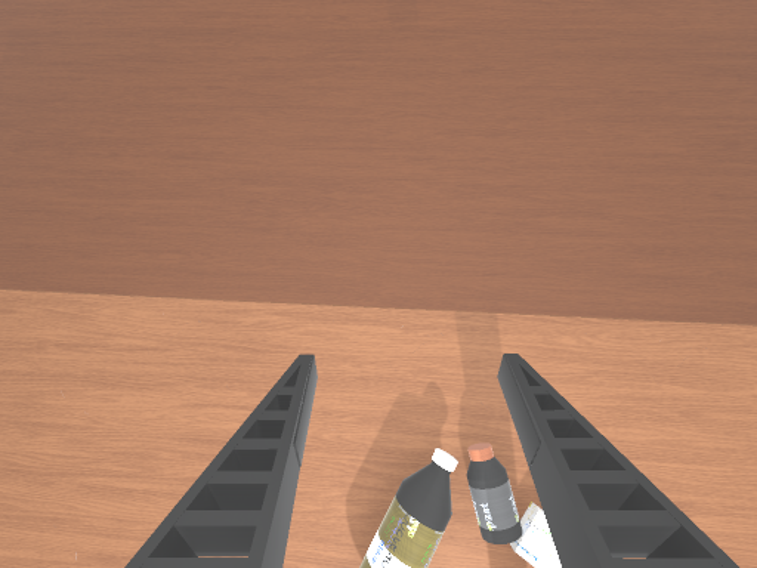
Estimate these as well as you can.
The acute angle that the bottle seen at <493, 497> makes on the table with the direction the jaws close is 78 deg.
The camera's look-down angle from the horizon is 78 deg.
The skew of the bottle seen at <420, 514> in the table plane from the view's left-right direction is 61 deg.
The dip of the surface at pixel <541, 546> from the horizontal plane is 0 deg.
